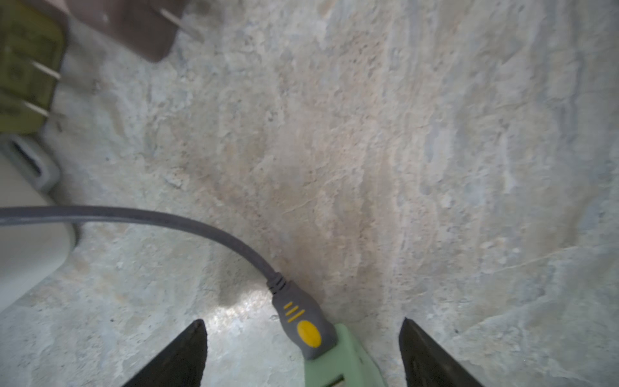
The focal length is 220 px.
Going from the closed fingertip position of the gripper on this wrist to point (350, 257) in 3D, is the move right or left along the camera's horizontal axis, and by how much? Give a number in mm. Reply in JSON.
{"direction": "right", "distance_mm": 24}

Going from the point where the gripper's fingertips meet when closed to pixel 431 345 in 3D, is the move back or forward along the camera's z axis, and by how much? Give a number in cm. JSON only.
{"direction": "back", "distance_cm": 1.9}

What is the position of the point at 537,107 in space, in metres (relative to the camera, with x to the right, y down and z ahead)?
(0.104, -0.040, 0.095)

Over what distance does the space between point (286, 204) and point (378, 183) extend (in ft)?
0.141

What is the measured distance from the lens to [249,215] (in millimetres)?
100

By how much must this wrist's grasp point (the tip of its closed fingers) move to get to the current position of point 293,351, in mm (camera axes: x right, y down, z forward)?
(-4, 22, 20)

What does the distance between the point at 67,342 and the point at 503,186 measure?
8.89 inches

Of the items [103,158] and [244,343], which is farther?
[244,343]

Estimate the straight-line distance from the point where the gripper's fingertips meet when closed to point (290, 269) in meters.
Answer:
0.024

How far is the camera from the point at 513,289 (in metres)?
0.112

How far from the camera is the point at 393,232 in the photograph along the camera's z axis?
10.4 cm

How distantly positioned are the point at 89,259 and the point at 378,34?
15.8 cm

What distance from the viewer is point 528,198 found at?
103mm

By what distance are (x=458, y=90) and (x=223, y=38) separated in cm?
10.0

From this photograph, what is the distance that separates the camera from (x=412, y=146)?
96 millimetres

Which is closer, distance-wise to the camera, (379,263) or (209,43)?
(209,43)

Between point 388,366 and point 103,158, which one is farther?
point 388,366

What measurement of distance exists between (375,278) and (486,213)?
0.061 meters

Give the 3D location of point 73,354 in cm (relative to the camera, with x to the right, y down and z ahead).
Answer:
(-11.7, 7.2, 11.1)

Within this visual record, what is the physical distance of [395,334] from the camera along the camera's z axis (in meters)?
0.116

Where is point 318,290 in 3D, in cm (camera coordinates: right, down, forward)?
(0.9, 4.0, 10.9)

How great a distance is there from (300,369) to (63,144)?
5.87 inches

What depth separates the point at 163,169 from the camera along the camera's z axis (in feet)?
0.311

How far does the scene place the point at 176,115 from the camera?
91mm

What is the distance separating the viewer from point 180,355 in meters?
0.074
